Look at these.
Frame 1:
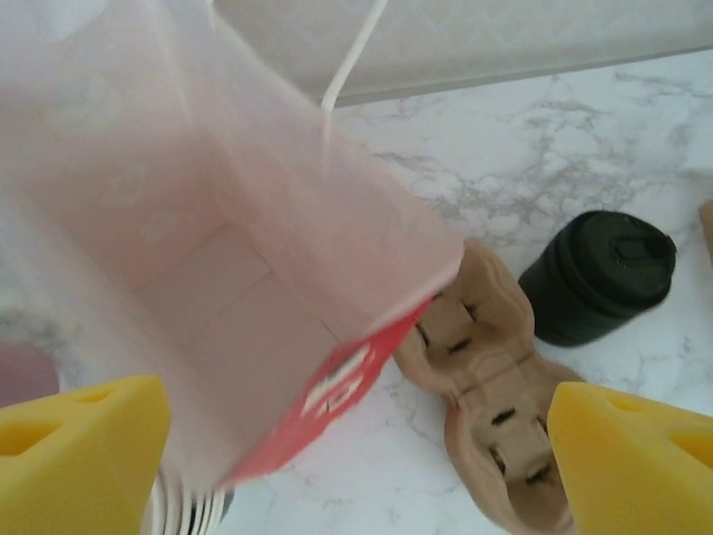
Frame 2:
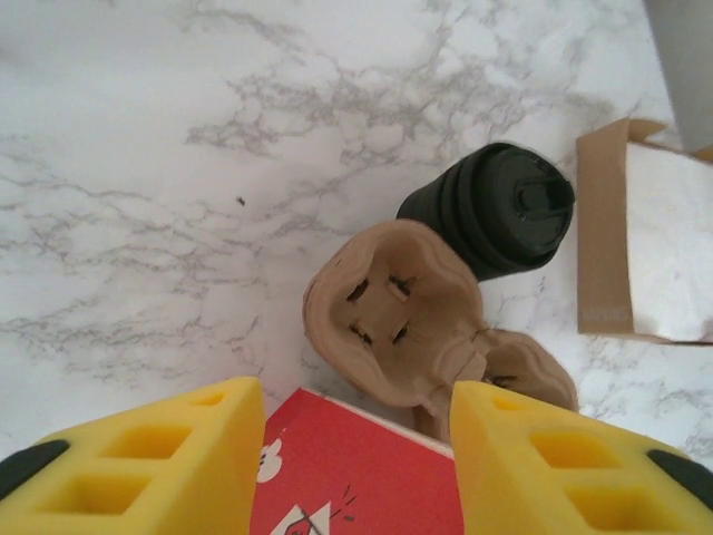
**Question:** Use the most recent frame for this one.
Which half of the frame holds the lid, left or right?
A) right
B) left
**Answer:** A

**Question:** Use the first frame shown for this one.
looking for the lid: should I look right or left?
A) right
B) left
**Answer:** A

